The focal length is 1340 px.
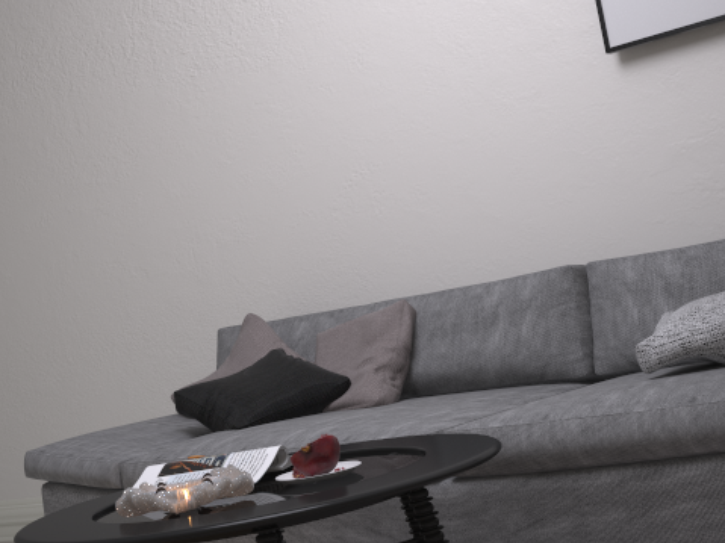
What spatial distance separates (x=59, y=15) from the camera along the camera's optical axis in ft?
18.0

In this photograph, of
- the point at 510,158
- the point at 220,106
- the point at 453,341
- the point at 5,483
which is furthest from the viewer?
the point at 5,483

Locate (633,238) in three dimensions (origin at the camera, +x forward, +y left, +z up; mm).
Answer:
(4043, -814, 101)

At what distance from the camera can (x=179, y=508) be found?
2364mm

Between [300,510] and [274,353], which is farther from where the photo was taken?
[274,353]

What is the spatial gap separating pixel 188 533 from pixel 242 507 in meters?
0.22

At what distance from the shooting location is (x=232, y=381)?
159 inches

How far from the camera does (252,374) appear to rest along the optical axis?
4.08 metres

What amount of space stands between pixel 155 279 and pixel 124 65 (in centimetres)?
86

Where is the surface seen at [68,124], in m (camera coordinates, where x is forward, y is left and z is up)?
(5.53, 1.22, 0.61)

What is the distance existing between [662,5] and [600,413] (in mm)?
1477

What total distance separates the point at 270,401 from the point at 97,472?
53 centimetres

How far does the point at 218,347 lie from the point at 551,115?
1425mm

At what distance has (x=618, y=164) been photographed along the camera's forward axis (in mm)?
4051

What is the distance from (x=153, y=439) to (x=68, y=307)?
1.73 meters

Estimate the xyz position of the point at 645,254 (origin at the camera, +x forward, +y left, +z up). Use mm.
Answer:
(3717, -781, 47)

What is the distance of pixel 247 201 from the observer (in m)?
4.97

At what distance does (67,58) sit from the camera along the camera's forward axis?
5.49 m

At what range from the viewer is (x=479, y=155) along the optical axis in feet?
14.2

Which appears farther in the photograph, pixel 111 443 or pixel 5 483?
pixel 5 483

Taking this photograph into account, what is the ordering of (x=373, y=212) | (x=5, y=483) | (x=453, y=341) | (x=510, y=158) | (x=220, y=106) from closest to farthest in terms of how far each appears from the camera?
(x=453, y=341) → (x=510, y=158) → (x=373, y=212) → (x=220, y=106) → (x=5, y=483)

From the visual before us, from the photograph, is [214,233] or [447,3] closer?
[447,3]

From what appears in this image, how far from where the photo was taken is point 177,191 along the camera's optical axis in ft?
17.0
